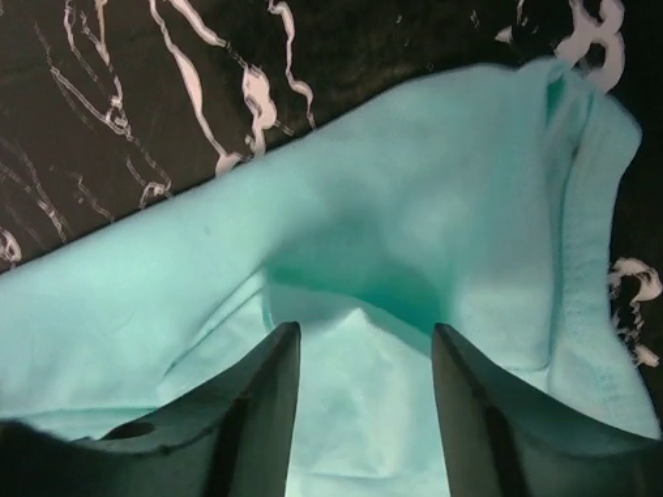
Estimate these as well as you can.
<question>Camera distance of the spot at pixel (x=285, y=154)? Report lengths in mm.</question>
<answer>181 millimeters</answer>
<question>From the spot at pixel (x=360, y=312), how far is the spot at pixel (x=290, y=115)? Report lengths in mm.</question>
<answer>72 millimeters</answer>
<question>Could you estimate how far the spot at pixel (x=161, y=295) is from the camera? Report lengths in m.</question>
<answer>0.264 meters</answer>
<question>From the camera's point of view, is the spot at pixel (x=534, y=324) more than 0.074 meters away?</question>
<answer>yes</answer>
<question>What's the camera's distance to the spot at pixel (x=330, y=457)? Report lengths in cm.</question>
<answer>23.5 centimeters</answer>
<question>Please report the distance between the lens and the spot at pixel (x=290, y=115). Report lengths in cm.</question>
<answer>17.9 centimeters</answer>
